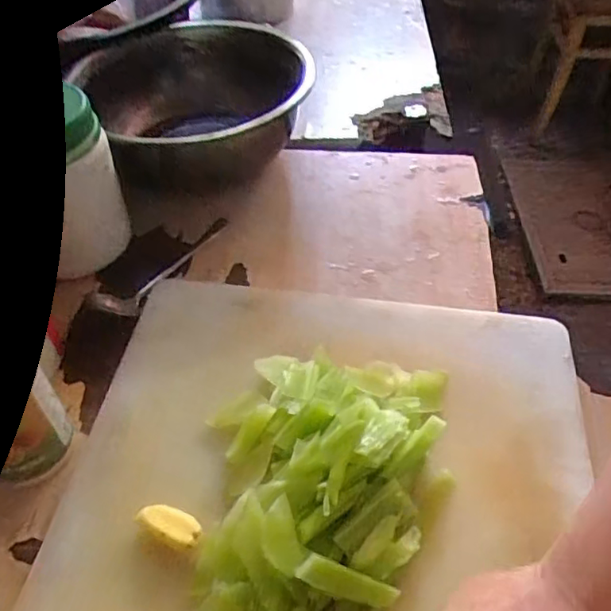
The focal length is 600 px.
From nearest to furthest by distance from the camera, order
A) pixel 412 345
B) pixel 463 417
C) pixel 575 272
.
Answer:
pixel 463 417, pixel 412 345, pixel 575 272

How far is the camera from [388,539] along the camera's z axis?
0.387 meters

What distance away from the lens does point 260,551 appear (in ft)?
1.193

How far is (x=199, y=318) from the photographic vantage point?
0.521 meters

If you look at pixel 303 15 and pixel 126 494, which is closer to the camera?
pixel 126 494

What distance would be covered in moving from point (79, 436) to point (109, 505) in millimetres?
80

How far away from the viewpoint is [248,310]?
0.533 m

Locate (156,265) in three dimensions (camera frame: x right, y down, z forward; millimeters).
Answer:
(-155, -41, 626)

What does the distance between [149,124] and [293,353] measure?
388 millimetres

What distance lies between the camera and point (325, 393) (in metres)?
0.434

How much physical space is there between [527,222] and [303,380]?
1.715 meters

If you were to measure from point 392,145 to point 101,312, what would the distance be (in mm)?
415

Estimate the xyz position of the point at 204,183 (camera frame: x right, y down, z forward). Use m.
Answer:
(-0.105, -0.126, 0.624)

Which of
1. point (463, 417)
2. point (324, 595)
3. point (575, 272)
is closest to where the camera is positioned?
point (324, 595)

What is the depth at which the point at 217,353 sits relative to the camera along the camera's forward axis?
49.2 cm

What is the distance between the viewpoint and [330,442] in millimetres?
393

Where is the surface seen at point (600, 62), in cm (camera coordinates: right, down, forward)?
(93.1, -76.8, 190.6)

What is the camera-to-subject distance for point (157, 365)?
0.493 m

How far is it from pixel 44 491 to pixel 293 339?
0.223 m

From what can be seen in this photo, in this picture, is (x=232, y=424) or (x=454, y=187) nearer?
(x=232, y=424)

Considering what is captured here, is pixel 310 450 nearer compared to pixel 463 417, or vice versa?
pixel 310 450

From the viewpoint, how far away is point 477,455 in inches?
17.44

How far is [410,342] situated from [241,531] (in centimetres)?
22.1
